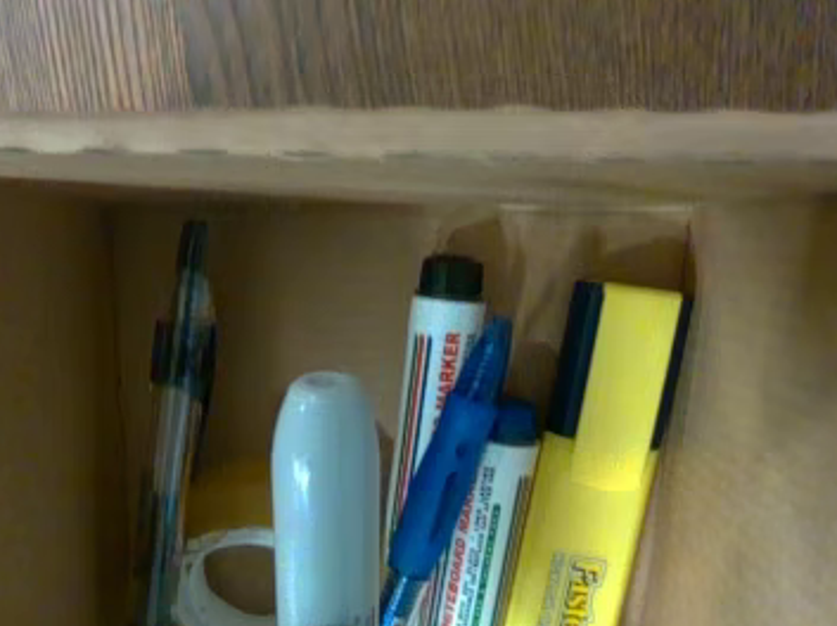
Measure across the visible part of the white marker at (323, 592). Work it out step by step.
Real span ≈ 1.1 cm
Endpoints: (276, 592), (378, 592)
Span in pixels = 378 - 276 = 102 px
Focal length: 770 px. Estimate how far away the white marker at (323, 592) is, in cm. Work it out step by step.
Distance from the camera = focal length · real span / span in pixels = 770 · 1.1 / 102 = 8.3 cm
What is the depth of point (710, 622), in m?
0.15
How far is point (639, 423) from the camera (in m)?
0.17
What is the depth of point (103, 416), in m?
0.18
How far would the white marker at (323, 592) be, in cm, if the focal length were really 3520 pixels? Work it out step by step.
Distance from the camera = focal length · real span / span in pixels = 3520 · 1.1 / 102 = 38.0 cm
